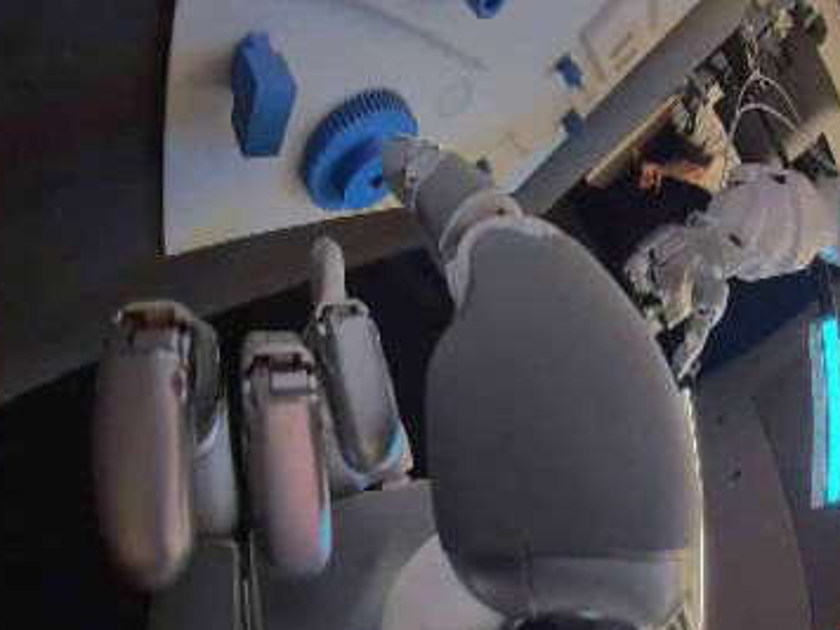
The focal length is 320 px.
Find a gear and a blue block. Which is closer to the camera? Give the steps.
Gear: at (357, 149), depth: about 13.2 cm
Blue block: at (258, 95), depth: about 6.9 cm
Compare the depths: 6.9 < 13.2
Answer: blue block
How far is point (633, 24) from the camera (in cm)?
17.9
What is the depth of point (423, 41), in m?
0.116
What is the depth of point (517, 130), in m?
0.251
